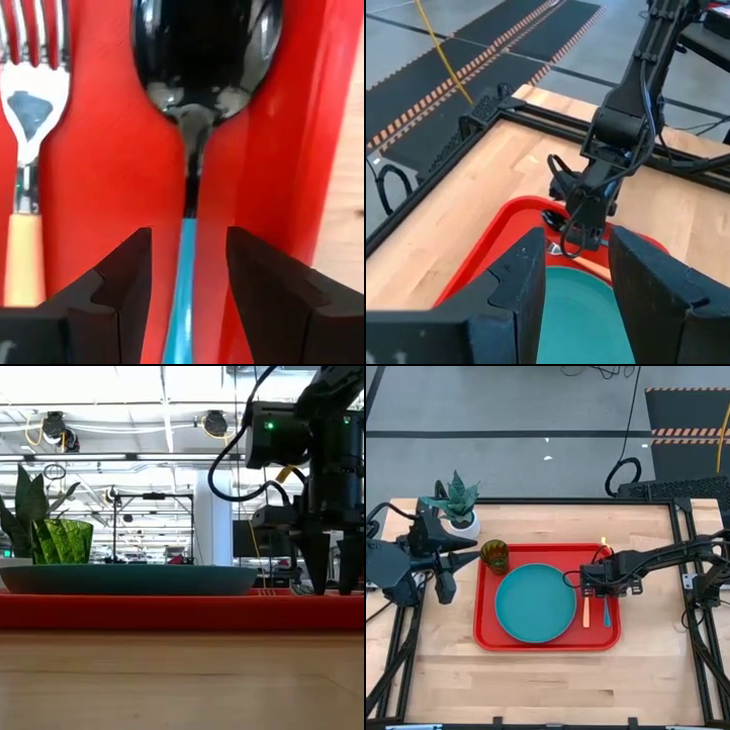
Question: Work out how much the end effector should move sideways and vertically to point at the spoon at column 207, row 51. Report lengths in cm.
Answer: right: 0.4 cm / up: 5.8 cm

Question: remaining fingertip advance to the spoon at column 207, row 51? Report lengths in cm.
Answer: 0.5 cm

